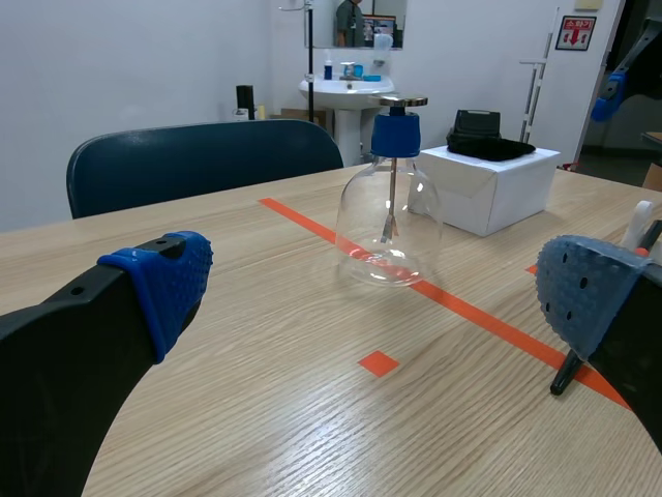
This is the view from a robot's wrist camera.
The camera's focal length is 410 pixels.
<question>Estimate, in the real 3D scene, the distance from point x=520, y=450 to point x=544, y=463. Give it in m. Number only.</question>
<answer>0.012</answer>
<question>Estimate, in the real 3D scene, the distance from point x=243, y=243 to point x=377, y=322. Give it in m. Number only.</question>
<answer>0.181</answer>
<question>Estimate, in the real 3D scene, the distance from point x=357, y=85 to point x=507, y=106. Give it in m. Number only.</question>
<answer>0.908</answer>
